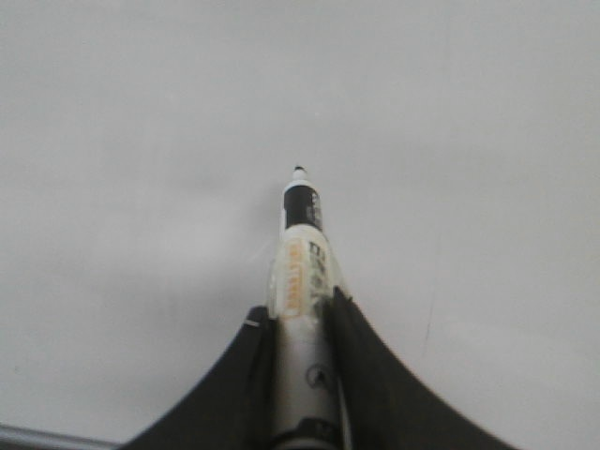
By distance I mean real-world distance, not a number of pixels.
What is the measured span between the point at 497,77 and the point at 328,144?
0.255 ft

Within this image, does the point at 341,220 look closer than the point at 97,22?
No

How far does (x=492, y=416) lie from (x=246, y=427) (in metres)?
0.285

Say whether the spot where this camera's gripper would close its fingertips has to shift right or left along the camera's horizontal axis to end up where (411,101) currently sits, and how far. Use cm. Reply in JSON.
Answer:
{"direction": "right", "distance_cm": 4.8}

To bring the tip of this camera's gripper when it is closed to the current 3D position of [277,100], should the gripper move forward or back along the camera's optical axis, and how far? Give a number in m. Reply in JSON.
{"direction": "forward", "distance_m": 0.095}

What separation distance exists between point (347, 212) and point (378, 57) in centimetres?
7.7

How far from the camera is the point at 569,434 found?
0.299 meters

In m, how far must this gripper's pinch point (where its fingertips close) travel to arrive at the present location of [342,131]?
0.123

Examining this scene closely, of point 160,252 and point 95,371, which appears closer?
point 160,252

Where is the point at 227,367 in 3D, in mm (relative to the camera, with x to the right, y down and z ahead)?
(-13, 28, 84)

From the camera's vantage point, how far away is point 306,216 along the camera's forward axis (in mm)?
143

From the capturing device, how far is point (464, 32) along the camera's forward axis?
19.1cm

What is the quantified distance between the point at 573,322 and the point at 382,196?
13.2 centimetres

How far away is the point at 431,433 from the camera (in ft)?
0.209

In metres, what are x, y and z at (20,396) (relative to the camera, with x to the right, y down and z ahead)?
(-0.198, 0.130, 0.333)

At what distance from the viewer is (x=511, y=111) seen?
20.5 cm

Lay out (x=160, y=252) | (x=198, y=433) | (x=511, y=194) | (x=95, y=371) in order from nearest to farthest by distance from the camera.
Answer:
1. (x=198, y=433)
2. (x=511, y=194)
3. (x=160, y=252)
4. (x=95, y=371)

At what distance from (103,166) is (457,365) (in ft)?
0.757

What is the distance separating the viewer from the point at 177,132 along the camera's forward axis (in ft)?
0.734

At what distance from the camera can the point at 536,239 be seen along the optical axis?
23.4 centimetres

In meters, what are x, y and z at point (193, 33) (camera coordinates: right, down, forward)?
(-0.045, -0.078, 0.201)

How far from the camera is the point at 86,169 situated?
23.8 centimetres

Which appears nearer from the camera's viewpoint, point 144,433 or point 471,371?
point 144,433

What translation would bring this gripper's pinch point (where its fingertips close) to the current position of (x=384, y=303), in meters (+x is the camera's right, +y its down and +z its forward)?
(0.047, 0.019, 0.146)

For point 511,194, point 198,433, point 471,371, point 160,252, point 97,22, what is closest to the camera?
point 198,433

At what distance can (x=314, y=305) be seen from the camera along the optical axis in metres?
0.111

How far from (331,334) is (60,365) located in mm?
274
